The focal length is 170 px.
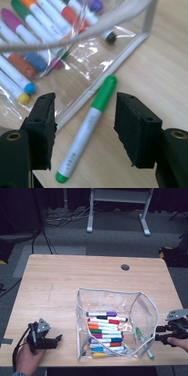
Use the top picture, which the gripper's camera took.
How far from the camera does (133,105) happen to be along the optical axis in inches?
3.52

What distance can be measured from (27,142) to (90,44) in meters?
0.195

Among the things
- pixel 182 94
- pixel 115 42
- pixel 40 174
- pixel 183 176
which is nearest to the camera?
pixel 183 176

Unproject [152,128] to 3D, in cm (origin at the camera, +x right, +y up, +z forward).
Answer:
(2.4, -1.4, 7.5)

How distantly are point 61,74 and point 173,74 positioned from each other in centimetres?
14.0

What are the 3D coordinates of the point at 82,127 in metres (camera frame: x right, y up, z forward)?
(-0.013, -0.037, 0.192)

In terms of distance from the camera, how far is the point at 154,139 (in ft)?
0.253

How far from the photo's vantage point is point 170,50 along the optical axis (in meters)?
0.232

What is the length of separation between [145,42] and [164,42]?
0.022m

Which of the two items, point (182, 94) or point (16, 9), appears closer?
point (182, 94)

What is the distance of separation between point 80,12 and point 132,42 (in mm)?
83

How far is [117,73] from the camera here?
0.224 m

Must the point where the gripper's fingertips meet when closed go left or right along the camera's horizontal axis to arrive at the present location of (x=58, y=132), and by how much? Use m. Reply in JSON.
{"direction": "left", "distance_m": 0.037}

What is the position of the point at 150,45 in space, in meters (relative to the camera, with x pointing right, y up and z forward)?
(0.073, 0.064, 0.235)

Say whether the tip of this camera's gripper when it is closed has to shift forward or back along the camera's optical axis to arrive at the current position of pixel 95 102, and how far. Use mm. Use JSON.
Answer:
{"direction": "forward", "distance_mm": 86}

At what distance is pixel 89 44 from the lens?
236 mm

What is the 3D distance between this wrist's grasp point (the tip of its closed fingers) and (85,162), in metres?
0.107

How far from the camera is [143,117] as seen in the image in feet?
0.253

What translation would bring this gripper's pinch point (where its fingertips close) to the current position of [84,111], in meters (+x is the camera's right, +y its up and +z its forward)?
(-0.006, -0.015, 0.097)

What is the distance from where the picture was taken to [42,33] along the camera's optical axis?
0.743ft

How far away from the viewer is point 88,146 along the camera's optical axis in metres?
0.197

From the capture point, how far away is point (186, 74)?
22.2 centimetres

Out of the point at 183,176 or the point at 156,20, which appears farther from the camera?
the point at 156,20

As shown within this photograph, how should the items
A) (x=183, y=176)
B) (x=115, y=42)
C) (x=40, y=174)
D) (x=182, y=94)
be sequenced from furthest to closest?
1. (x=115, y=42)
2. (x=182, y=94)
3. (x=40, y=174)
4. (x=183, y=176)

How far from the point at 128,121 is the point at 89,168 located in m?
0.126

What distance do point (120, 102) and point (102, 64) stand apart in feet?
0.435

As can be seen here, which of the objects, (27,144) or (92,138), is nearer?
(27,144)
